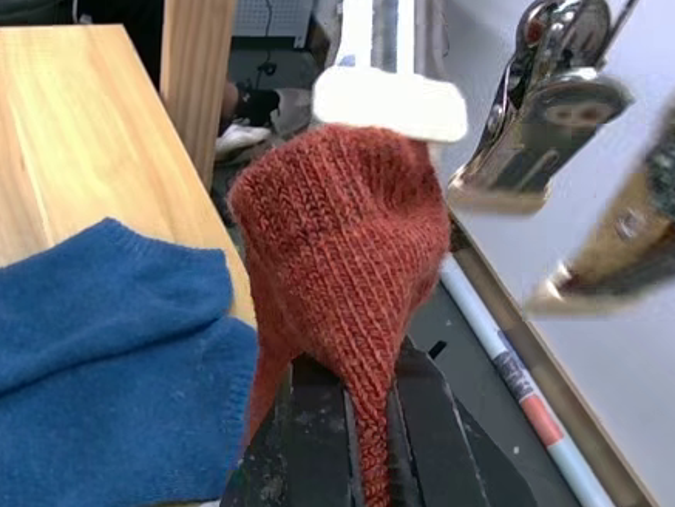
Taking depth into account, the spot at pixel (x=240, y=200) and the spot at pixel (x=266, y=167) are 0.6cm apart.
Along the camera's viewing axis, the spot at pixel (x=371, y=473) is 6.7cm out.
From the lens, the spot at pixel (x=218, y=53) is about 53.3cm away.
